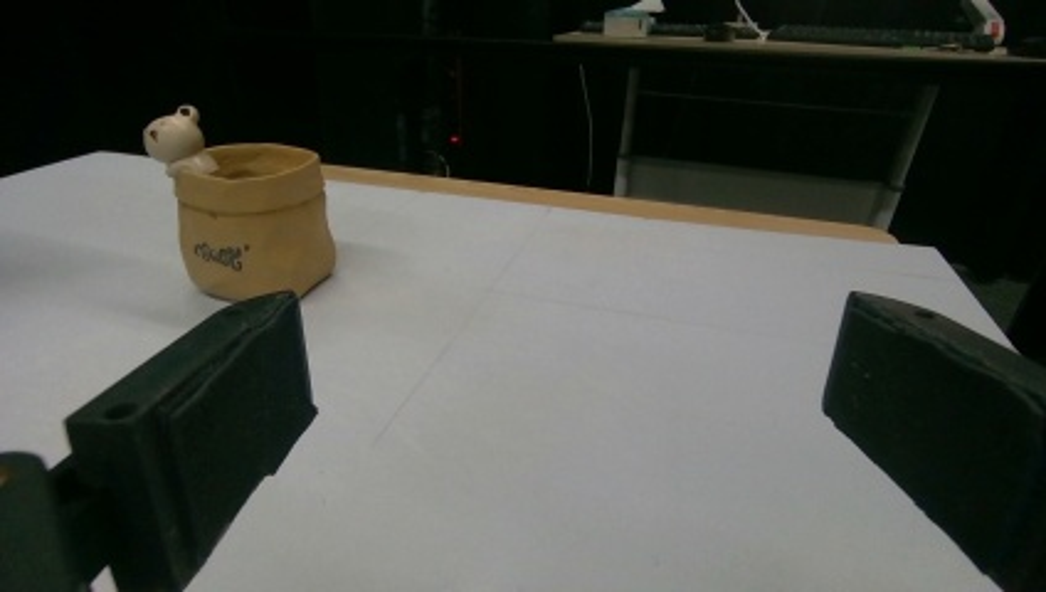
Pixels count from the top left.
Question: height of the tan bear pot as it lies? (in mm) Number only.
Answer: 75

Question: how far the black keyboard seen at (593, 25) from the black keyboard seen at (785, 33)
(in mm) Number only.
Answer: 464

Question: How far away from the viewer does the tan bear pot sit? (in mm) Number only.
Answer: 283

